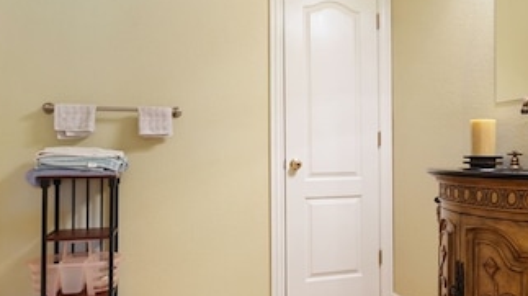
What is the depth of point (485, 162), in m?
1.612
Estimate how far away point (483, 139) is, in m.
1.673
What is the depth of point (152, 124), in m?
2.231
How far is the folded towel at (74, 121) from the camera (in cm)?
210.5
